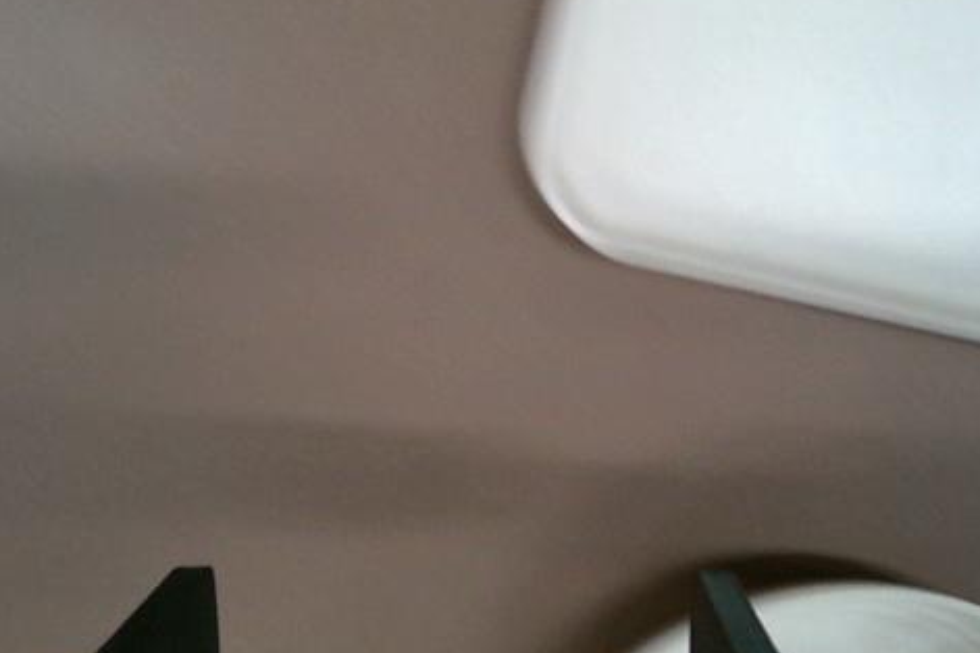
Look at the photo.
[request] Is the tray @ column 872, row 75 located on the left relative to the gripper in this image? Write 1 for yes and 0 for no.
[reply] 0
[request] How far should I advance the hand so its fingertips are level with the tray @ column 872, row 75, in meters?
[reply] 0.078 m
